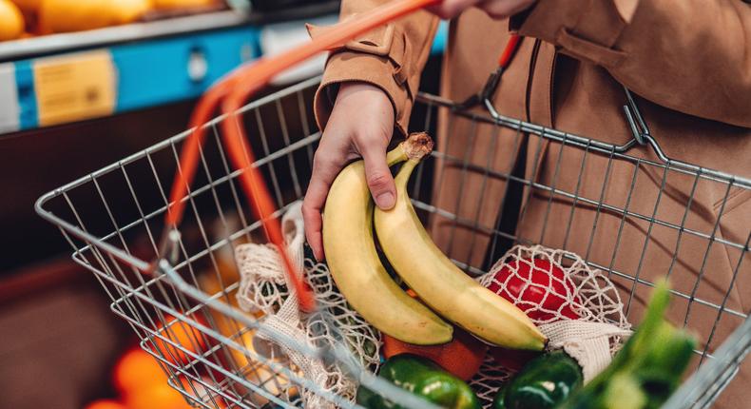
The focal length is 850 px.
> Camera distance of point column 532, row 24? Report lengths in m.
0.646 m
> What's the distance to the bunch of bananas from the camera position? Report lengths in m.
0.694 m
> How far off is the red tomato near column 535, row 288 from whoever took this picture? Report lengths in m.
0.729 m
> What's the camera depth reading for point column 415, row 148? Report lengths in m.
0.712 m
> Has the orange fruit near column 445, row 354 got more than 1.2 m of space between it and the camera? Return a boolean.
false
> I want to know how far the yellow banana near column 447, row 274 is from the camera. Report lengths in m.
0.687 m
> Range to the white string net bag near column 557, row 308? Report lengths in m.
0.723 m
> The yellow banana near column 447, row 274 is how far from the bunch of bananas near column 409, row 266? Report lengths in m.
0.032 m
